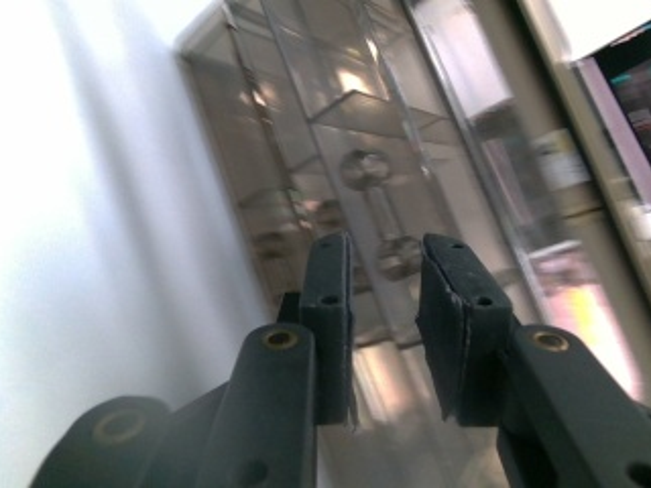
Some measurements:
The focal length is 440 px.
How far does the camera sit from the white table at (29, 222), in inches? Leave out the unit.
5.4
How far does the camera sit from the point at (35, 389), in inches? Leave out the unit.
4.8
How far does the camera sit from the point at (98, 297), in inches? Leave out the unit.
5.6
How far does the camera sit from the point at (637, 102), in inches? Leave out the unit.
63.1
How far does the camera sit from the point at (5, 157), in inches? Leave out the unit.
5.5
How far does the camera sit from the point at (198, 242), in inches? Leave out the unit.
7.0
